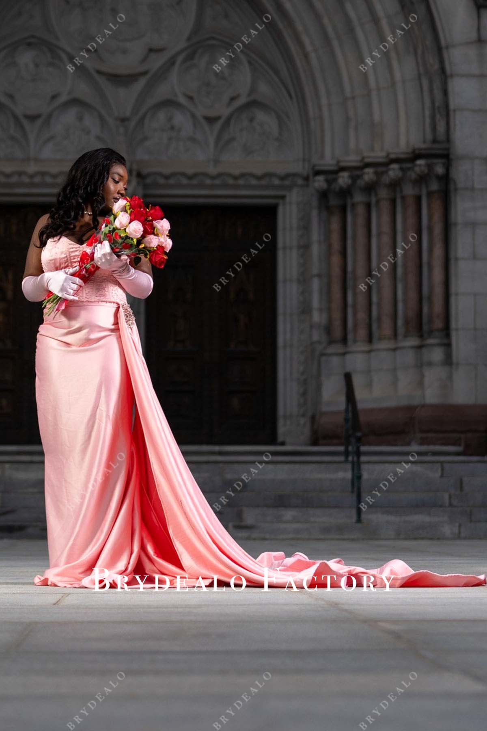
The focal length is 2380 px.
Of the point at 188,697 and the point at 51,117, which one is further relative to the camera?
the point at 51,117

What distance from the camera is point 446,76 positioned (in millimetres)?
26331

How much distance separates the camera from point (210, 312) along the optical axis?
29258 millimetres

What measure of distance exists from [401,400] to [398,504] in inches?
255

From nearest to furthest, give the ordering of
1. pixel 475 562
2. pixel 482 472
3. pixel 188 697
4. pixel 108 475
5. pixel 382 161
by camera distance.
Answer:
1. pixel 188 697
2. pixel 108 475
3. pixel 475 562
4. pixel 482 472
5. pixel 382 161

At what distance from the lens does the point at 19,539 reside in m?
17.8

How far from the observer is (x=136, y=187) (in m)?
28.6

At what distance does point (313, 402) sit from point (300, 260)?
182 cm

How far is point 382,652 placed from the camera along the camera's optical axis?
576cm

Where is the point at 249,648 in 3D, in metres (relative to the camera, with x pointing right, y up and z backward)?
(0.01, -0.71, -5.96)

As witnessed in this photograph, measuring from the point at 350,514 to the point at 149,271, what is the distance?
845cm

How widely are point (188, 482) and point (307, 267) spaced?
18711 mm

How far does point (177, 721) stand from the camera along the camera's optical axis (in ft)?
13.8

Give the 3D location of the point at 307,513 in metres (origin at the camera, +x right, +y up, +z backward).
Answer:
(0.51, -1.16, -18.77)

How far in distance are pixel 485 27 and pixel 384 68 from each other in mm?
1295

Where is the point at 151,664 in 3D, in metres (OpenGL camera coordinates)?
(-0.21, -0.68, -5.44)

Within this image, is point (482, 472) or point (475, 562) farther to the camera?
point (482, 472)

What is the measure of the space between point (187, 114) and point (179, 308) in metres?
2.40

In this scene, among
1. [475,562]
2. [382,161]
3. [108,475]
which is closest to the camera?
[108,475]

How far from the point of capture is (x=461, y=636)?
6.39 meters

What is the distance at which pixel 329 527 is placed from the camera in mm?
17886

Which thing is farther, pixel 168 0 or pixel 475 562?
pixel 168 0

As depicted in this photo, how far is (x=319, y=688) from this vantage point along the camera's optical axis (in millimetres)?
4839
